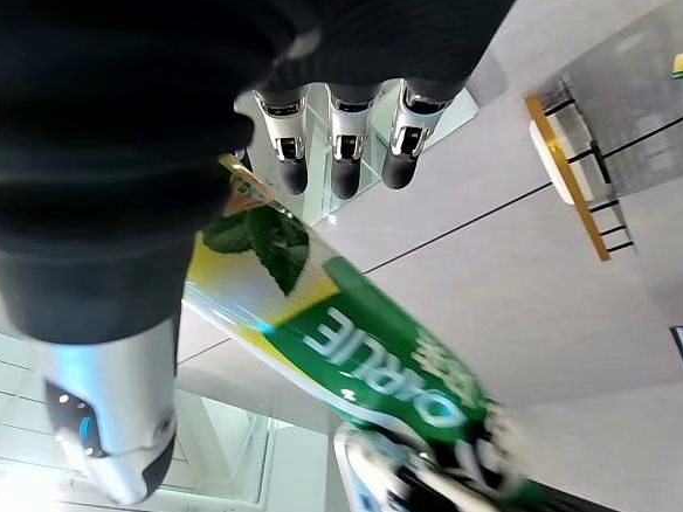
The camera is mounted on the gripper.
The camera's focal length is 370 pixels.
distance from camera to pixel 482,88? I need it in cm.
Maybe 60.2 centimeters.
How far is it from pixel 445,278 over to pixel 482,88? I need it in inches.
That's roughly 17.0 inches.
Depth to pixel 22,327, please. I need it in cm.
About 6.4 centimeters from the camera.
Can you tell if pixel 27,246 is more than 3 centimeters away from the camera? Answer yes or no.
yes
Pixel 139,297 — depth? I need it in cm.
I'd estimate 6.6 centimeters.
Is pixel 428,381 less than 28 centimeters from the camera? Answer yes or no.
yes
